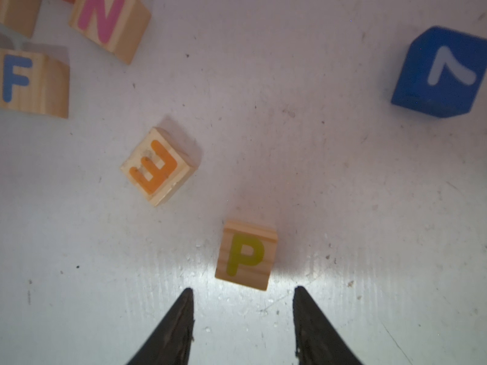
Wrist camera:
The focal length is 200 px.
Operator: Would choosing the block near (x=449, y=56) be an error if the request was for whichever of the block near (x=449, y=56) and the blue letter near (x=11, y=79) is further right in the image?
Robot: no
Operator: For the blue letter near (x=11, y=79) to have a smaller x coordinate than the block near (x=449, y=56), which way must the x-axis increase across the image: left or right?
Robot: right
